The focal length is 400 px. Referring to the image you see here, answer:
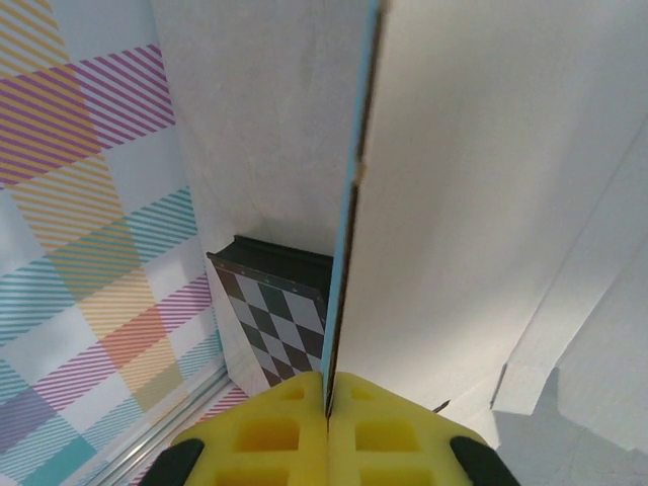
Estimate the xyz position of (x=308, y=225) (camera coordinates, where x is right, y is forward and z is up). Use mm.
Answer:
(-10, 360, 17)

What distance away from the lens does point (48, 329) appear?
0.461m

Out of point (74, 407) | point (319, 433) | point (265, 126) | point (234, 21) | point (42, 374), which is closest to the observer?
point (319, 433)

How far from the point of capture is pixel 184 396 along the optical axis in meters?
0.804

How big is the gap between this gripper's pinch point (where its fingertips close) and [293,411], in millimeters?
22

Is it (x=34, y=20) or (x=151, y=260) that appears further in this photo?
(x=151, y=260)

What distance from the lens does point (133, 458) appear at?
74.2 cm

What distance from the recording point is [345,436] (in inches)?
2.54

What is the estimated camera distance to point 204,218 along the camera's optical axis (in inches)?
19.74

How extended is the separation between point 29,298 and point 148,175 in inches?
7.11

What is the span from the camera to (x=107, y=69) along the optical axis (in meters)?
0.356

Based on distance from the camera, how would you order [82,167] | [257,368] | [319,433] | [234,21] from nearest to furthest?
1. [319,433]
2. [234,21]
3. [82,167]
4. [257,368]

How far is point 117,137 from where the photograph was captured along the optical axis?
39.8 centimetres

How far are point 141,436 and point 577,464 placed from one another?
0.741m

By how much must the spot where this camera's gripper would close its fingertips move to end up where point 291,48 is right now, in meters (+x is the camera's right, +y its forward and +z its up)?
(-0.021, 0.175, 0.168)

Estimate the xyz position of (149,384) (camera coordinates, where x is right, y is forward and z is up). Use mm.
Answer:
(-294, 683, -242)

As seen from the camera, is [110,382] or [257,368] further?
[257,368]

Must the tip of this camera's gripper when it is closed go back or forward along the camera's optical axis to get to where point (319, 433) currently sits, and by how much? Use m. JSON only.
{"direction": "back", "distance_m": 0.028}

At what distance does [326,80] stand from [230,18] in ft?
0.313

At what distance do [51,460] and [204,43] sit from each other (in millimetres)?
639

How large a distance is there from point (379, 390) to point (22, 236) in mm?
425

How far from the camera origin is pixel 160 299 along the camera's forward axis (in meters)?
0.584

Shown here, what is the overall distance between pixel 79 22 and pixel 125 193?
6.89 inches

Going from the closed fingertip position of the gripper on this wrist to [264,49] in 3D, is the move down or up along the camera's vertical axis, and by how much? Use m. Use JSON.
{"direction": "up", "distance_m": 0.175}

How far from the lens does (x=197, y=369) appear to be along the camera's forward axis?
0.784 metres

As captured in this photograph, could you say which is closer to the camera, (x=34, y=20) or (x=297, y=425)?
(x=297, y=425)

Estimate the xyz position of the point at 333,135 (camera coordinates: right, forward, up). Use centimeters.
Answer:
(1.0, 28.3, 7.8)
